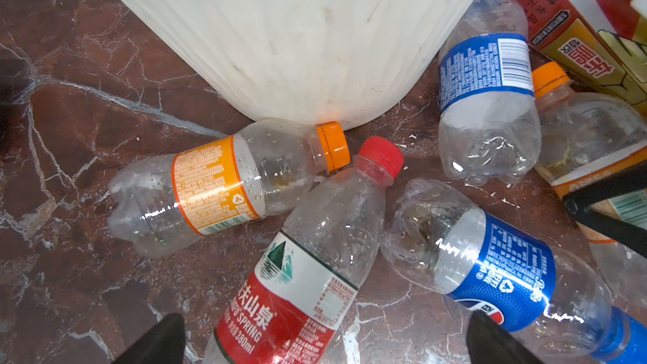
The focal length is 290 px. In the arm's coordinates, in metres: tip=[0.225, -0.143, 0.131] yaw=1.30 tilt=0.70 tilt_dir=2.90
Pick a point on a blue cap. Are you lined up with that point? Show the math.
Blue cap: pixel (627, 350)
Going straight down, the gripper lands at: (324, 296)
Offset right in the picture ≈ 0.170 m
Offset up in the picture ≈ -0.030 m
Picture right, in the arm's axes = (cos(yaw), sin(yaw)) = (cos(1.30), sin(1.30)) = (0.267, 0.964)
Picture up, in the arm's axes = (-sin(yaw), cos(yaw)) = (-0.964, 0.267)
Move = offset right × picture right + offset up × picture up = 0.170 × (0.267, 0.964) + (-0.030) × (-0.964, 0.267) = (0.074, 0.156) m
Target = tip + move = (0.225, -0.143) + (0.074, 0.156) = (0.299, 0.013) m
Distance to move = √(0.074² + 0.156²) = 0.173 m
Lined up (within 0.02 m)? 0.173 ≥ 0.02, so no
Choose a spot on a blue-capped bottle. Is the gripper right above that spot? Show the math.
Blue-capped bottle: pixel (448, 245)
Going straight down, the gripper lands at: (324, 296)
Offset right in the picture ≈ 0.072 m
Offset up in the picture ≈ 0.025 m
Picture right, in the arm's axes = (cos(yaw), sin(yaw)) = (cos(1.30), sin(1.30)) = (0.267, 0.964)
Picture up, in the arm's axes = (-sin(yaw), cos(yaw)) = (-0.964, 0.267)
Move = offset right × picture right + offset up × picture up = 0.072 × (0.267, 0.964) + 0.025 × (-0.964, 0.267) = (-0.005, 0.076) m
Target = tip + move = (0.225, -0.143) + (-0.005, 0.076) = (0.220, -0.067) m
Distance to move = √((-0.005)² + 0.076²) = 0.076 m
Lined up (within 0.02 m)? 0.076 ≥ 0.02, so no
